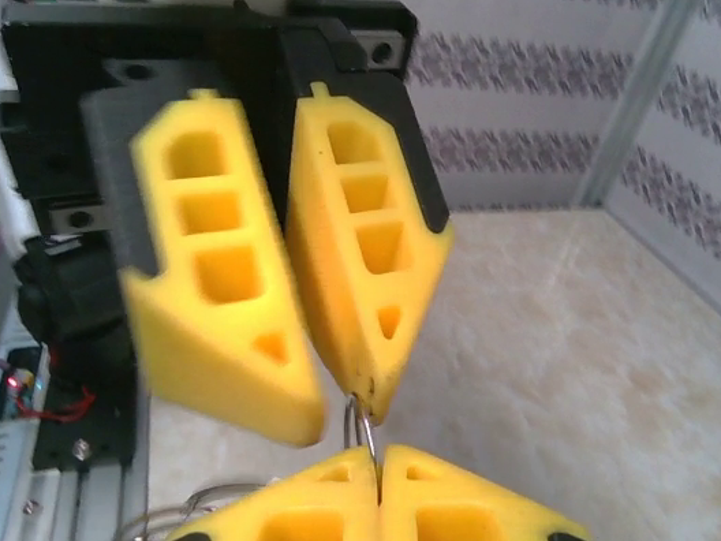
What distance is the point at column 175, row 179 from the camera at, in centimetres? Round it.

approx. 9 centimetres

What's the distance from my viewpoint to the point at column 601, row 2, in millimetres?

approx. 736 millimetres

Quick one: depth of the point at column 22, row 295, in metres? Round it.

approx. 0.39 metres

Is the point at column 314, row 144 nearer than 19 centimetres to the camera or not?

yes

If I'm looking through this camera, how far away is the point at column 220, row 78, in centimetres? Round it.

approx. 11 centimetres

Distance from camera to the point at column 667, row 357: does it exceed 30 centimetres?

yes

